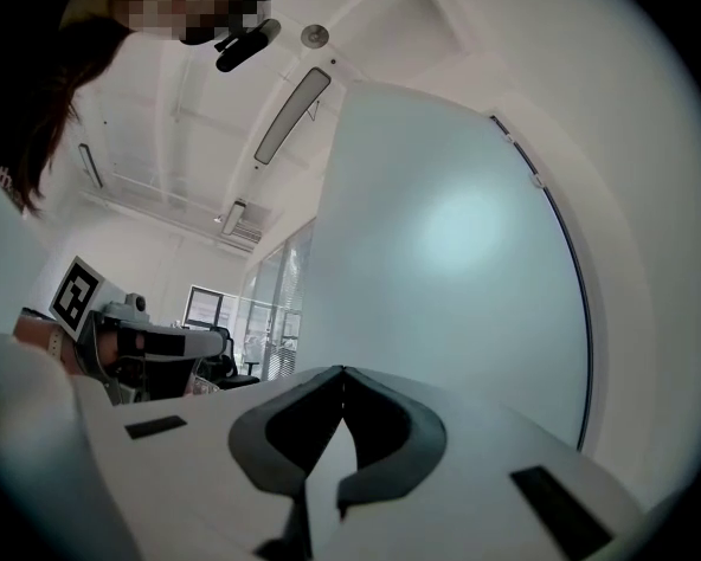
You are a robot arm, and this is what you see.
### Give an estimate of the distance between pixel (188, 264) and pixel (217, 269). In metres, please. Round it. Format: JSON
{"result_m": 0.7}

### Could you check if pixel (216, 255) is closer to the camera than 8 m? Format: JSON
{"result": true}

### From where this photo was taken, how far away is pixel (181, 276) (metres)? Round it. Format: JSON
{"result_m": 3.3}

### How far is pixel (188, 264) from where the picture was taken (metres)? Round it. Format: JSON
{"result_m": 3.4}

